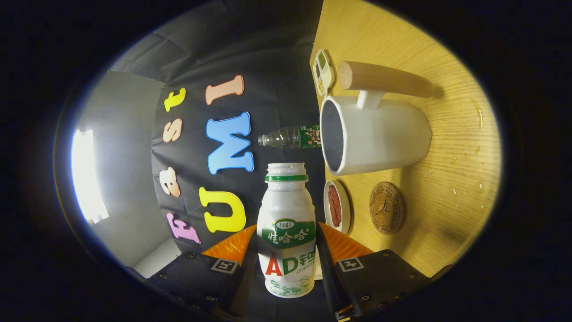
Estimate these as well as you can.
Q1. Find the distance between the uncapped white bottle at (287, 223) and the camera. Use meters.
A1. I'd say 0.102 m.

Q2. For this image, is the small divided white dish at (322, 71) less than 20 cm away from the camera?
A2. No

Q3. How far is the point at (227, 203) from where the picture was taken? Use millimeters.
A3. Maybe 745 mm.

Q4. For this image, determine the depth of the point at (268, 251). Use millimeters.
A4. It's about 100 mm away.

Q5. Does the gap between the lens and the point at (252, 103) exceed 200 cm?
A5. No

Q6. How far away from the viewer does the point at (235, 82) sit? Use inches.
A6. 27.5 in.

